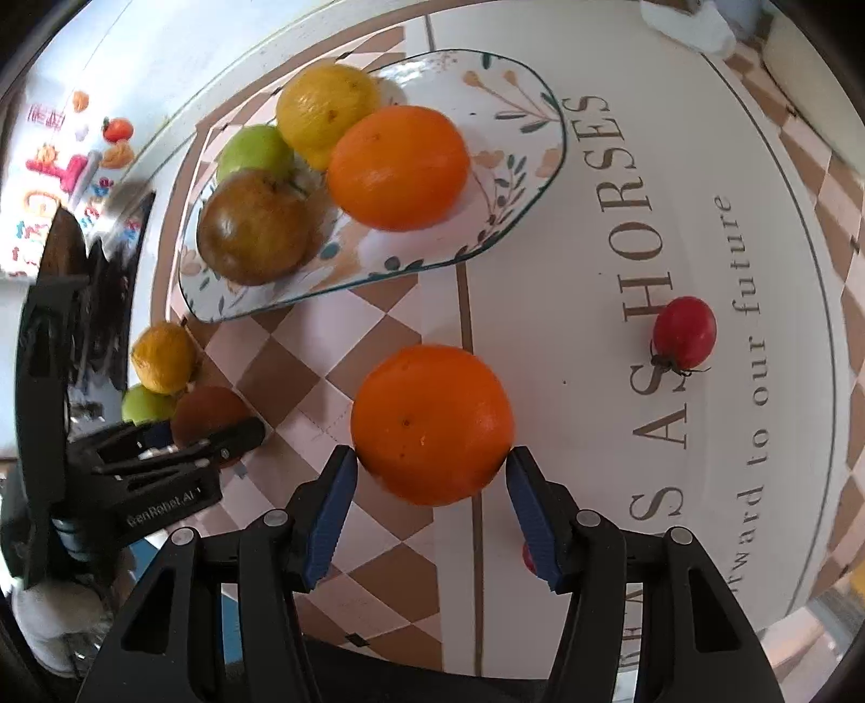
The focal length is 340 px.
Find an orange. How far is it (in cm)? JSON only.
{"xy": [431, 416], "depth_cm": 10.1}
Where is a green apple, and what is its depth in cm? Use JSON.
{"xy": [257, 147], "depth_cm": 14.7}
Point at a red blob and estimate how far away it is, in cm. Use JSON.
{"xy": [686, 330], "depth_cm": 10.0}
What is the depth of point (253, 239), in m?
0.13
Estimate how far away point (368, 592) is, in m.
0.16
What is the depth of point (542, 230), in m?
0.14
